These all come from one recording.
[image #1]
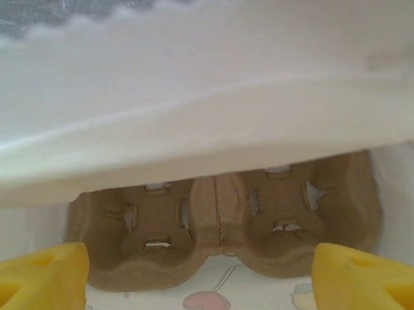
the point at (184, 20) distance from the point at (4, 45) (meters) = 0.167
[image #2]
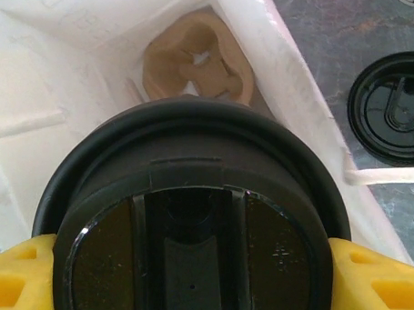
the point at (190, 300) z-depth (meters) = 0.088
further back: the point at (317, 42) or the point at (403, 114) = point at (317, 42)
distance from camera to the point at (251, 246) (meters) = 0.085
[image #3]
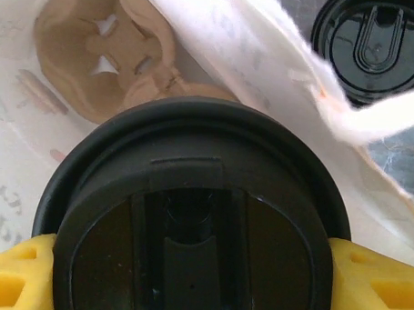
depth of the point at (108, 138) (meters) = 0.093
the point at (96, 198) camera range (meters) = 0.078
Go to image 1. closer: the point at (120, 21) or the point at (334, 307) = point at (334, 307)
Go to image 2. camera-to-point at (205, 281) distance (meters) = 0.088
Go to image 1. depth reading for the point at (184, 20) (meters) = 0.292
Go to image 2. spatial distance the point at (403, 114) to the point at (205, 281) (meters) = 0.271
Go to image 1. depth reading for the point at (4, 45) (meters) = 0.310
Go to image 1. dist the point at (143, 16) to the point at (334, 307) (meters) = 0.275
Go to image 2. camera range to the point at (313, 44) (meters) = 0.366
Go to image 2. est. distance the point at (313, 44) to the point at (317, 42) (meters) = 0.004
